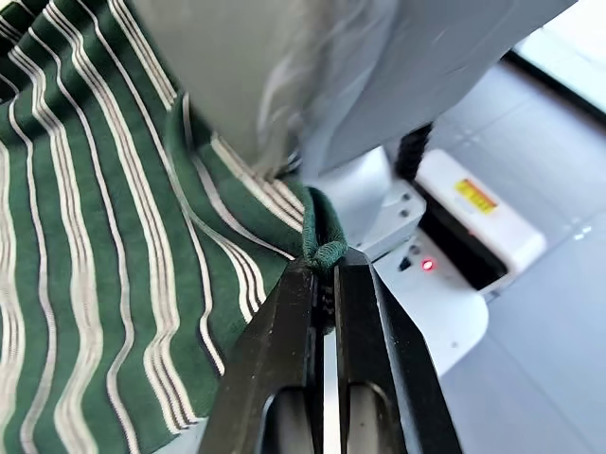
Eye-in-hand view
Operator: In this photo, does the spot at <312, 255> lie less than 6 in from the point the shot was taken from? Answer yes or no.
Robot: yes
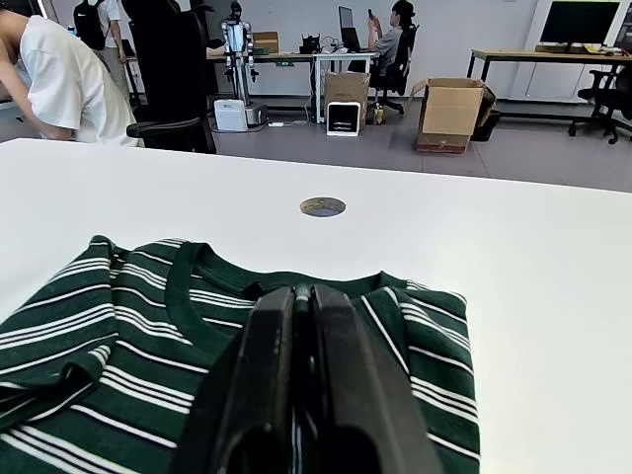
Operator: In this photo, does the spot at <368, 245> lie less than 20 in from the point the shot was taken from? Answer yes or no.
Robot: yes
